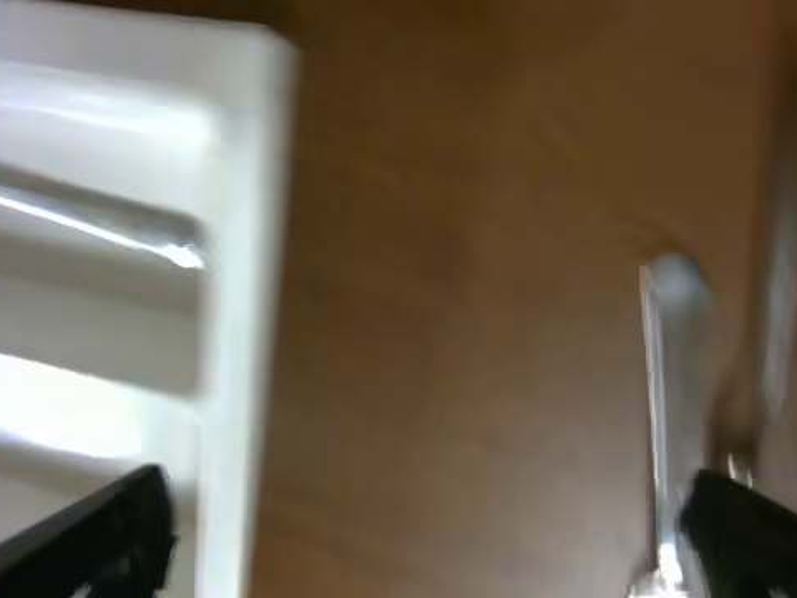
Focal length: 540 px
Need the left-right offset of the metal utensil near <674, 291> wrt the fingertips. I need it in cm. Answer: right by 8.6 centimetres
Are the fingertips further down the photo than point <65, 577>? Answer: no
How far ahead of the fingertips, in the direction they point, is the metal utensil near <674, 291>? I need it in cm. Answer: 10.2 centimetres
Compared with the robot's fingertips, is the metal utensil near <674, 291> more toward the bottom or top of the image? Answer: top
